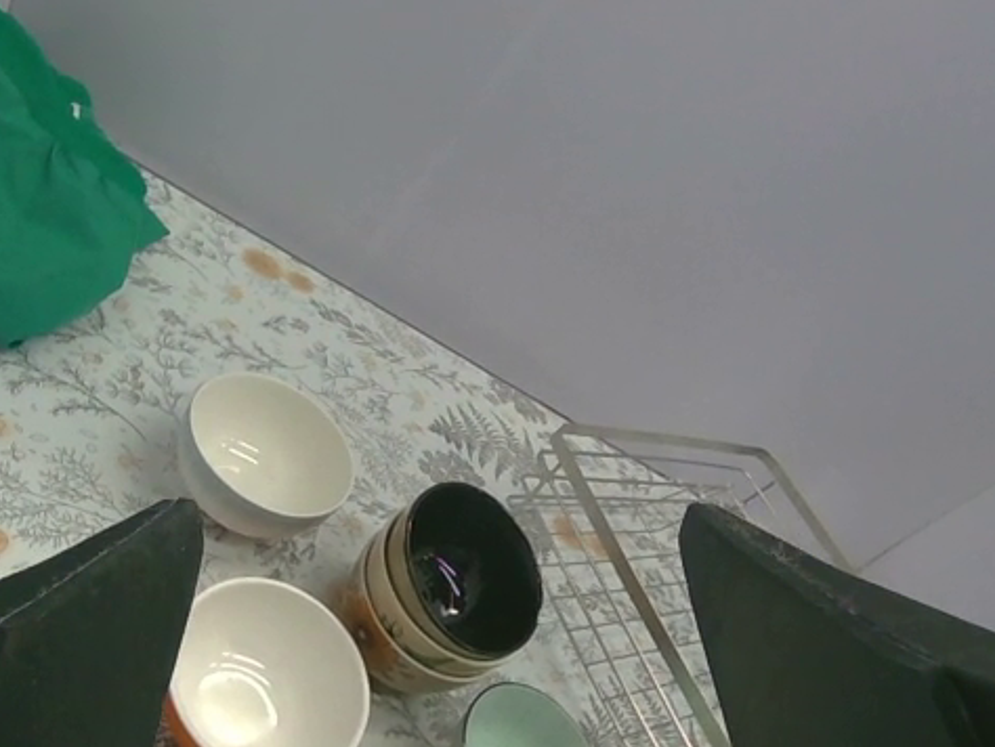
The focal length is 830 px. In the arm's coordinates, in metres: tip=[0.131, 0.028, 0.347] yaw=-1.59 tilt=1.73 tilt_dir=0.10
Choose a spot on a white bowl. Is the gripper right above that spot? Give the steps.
White bowl: at (265, 458)
Where the gripper would land: below the image
Error right in the image ≈ 0.060 m
Error up in the image ≈ 0.329 m
Image right, in the arm's axes = (cos(yaw), sin(yaw)) = (cos(-1.59), sin(-1.59)) = (-0.019, -1.000)
Image up, in the arm's axes = (-sin(yaw), cos(yaw)) = (1.000, -0.019)
Move = error right * image right + error up * image up = 0.060 * (-0.019, -1.000) + 0.329 * (1.000, -0.019) = (0.328, -0.066) m
New position = tip + move = (0.131, 0.028) + (0.328, -0.066) = (0.459, -0.038) m
Distance to move = sqrt(0.328^2 + (-0.066)^2) = 0.335 m
Lined up (within 0.02 m)? 0.335 >= 0.02, so no
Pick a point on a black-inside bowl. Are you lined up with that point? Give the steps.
Black-inside bowl: at (471, 557)
Where the gripper would land: below the image
Error right in the image ≈ 0.196 m
Error up in the image ≈ 0.270 m
Image right, in the arm's axes = (cos(yaw), sin(yaw)) = (cos(-1.59), sin(-1.59)) = (-0.019, -1.000)
Image up, in the arm's axes = (-sin(yaw), cos(yaw)) = (1.000, -0.019)
Move = error right * image right + error up * image up = 0.196 * (-0.019, -1.000) + 0.270 * (1.000, -0.019) = (0.266, -0.201) m
New position = tip + move = (0.131, 0.028) + (0.266, -0.201) = (0.397, -0.173) m
Distance to move = sqrt(0.266^2 + (-0.201)^2) = 0.333 m
Lined up (within 0.02 m)? 0.333 >= 0.02, so no
